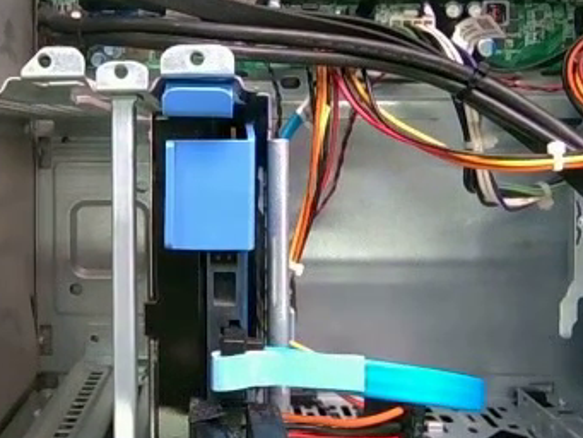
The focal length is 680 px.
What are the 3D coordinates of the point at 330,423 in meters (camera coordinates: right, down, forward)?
(0.009, 0.050, 0.172)

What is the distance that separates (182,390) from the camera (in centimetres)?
16.6

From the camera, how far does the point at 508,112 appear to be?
24.0cm

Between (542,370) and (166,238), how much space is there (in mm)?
241

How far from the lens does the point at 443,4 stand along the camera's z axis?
294 millimetres

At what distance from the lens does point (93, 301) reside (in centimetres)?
31.0

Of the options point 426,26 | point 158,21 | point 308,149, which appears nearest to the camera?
point 158,21

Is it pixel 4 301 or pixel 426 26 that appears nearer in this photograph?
pixel 4 301

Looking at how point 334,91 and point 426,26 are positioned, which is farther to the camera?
point 426,26

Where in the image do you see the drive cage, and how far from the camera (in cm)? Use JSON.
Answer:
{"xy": [76, 260], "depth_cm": 30.7}

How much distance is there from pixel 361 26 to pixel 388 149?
9.3 cm

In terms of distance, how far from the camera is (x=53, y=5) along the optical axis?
0.929 ft

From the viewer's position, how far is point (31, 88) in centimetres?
16.4

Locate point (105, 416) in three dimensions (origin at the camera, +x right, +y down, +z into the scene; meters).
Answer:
(-0.068, 0.072, 0.245)

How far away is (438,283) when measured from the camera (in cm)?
33.0

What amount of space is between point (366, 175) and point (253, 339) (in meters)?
0.170

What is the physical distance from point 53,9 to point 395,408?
21.8cm

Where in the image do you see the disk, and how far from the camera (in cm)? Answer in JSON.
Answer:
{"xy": [211, 194], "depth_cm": 15.7}

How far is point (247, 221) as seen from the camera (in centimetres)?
15.8
